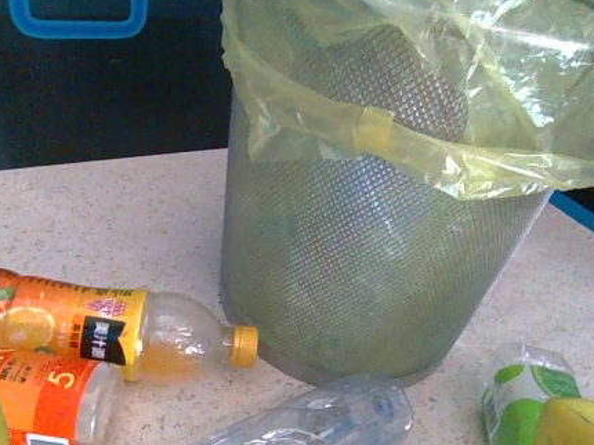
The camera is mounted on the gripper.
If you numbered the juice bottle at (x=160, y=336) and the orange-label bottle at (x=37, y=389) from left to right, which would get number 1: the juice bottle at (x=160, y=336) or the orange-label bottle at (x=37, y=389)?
the orange-label bottle
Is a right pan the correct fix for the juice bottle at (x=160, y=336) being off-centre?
no
